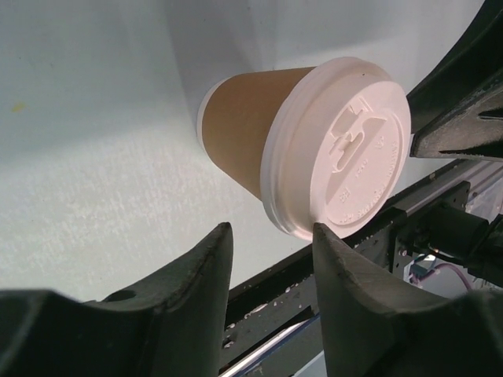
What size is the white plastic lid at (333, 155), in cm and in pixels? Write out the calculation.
True span ≈ 8.2 cm
Edges: (301, 237), (370, 63)
Span in pixels = √((370 - 301)² + (237 - 63)²) = 187 px
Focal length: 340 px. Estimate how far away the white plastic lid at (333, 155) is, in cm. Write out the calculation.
Depth = focal length × true span / span in pixels = 340 × 8.2 / 187 = 14.9 cm
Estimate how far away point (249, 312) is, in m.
0.297
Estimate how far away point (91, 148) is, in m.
0.178
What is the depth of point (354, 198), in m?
0.161
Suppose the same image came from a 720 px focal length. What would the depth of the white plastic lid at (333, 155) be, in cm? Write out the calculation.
Depth = focal length × true span / span in pixels = 720 × 8.2 / 187 = 31.6 cm
